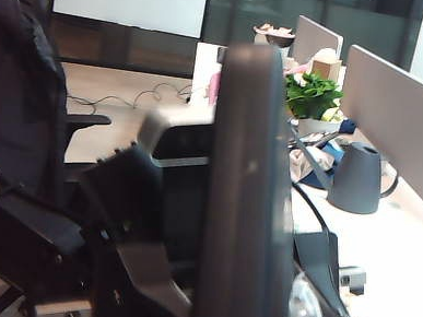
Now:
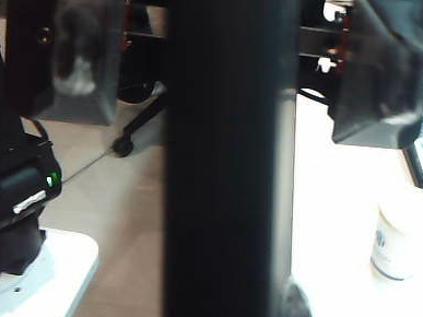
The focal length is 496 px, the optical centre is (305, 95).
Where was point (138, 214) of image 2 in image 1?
out of view
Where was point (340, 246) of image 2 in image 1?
out of view
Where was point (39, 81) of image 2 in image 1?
moved
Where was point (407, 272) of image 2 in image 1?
out of view
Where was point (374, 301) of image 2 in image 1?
out of view
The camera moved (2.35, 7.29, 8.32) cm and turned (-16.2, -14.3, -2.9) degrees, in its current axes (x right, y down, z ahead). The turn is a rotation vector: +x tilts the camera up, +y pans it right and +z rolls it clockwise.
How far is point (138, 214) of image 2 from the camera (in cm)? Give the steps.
Match in image 1: out of view, so can't triangulate
Estimated depth ≈ 159.9 cm
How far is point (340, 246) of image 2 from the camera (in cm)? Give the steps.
Match in image 1: out of view, so can't triangulate
Estimated depth ≈ 61.4 cm
